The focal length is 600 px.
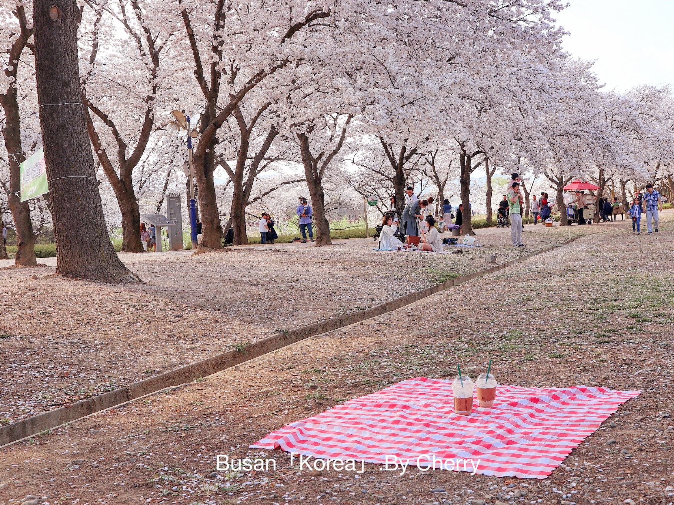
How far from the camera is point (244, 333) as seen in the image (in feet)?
24.4

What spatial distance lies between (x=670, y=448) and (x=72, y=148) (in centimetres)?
916

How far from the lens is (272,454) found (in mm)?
3496

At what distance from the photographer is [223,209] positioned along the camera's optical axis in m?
42.7

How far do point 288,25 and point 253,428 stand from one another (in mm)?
12643

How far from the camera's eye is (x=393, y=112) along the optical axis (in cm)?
1498

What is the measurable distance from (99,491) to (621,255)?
45.3ft

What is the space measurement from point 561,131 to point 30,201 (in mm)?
29360

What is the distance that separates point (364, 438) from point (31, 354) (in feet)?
12.8

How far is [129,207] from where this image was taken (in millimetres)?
20823

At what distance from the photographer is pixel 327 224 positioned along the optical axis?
2254 centimetres

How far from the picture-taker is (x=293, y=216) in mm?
59077

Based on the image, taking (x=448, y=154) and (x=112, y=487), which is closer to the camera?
(x=112, y=487)

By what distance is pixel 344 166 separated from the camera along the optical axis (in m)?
42.9

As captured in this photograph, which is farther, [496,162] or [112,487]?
[496,162]

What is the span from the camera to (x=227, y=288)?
32.5 ft

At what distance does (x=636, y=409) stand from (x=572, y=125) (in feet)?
84.7

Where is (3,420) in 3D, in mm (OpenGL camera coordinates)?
(-2474, -1249, -4454)

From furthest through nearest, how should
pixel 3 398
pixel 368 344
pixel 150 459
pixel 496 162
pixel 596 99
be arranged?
pixel 596 99
pixel 496 162
pixel 368 344
pixel 3 398
pixel 150 459

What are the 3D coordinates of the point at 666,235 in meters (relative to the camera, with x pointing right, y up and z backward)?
(11.47, 0.61, -20.65)

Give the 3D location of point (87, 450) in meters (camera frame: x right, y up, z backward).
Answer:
(-1.61, -1.28, -3.87)

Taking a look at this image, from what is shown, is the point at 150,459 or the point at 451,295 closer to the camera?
the point at 150,459

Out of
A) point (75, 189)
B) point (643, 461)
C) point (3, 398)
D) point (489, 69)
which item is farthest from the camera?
point (489, 69)
